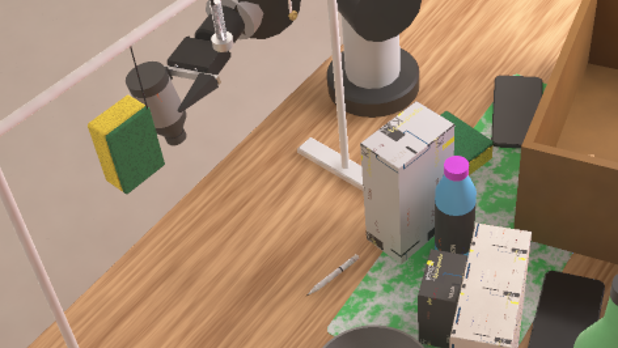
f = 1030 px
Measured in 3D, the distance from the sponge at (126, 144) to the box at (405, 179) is 0.34 metres.
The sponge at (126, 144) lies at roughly 1.07 metres from the camera.
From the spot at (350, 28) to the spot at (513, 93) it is 0.27 metres.
